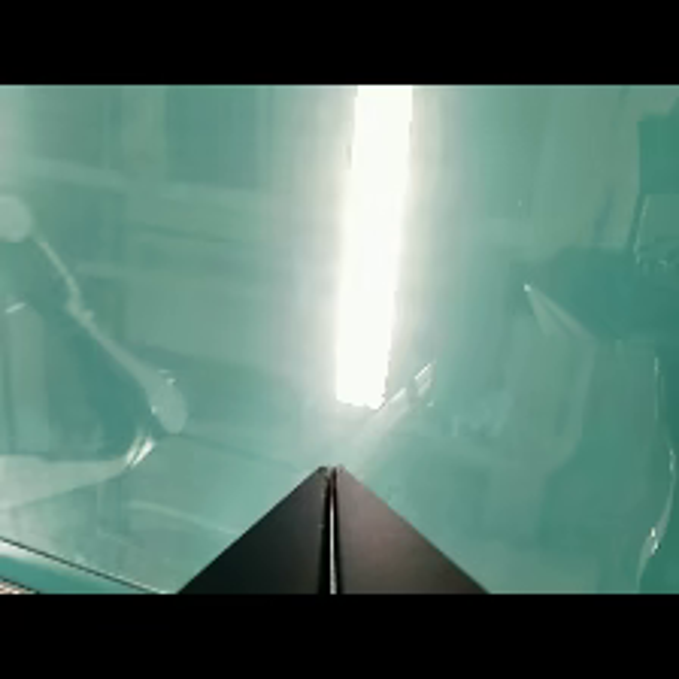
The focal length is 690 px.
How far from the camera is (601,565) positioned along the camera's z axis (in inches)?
11.47

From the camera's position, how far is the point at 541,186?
256mm

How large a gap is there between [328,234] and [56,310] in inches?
6.39

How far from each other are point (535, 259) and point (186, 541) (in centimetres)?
23.4

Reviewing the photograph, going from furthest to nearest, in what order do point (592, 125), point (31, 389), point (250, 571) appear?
point (31, 389), point (592, 125), point (250, 571)

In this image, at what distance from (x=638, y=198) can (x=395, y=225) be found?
88 mm

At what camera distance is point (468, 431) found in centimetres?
29.7

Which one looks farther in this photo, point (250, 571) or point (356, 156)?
point (356, 156)

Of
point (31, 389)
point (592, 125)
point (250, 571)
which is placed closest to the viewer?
point (250, 571)

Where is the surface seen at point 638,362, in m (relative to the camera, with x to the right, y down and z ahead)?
(0.129, -0.006, 0.261)

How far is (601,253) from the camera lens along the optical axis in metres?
0.255

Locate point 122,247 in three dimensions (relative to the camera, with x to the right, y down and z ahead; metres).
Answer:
(-0.084, -0.064, 0.341)

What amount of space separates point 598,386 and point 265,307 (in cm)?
14.5

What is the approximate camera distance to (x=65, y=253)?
35.6 cm

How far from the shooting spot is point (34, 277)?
36.9cm

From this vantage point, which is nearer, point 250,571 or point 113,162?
point 250,571

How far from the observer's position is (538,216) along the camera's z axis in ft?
0.854

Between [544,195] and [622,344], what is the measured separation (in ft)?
0.207

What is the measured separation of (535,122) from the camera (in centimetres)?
25.1

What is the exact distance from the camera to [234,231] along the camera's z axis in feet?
1.029

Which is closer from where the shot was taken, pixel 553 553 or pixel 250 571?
pixel 250 571

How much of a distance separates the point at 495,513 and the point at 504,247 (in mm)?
116

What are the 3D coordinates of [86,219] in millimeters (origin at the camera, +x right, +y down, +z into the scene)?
(-103, -78, 345)
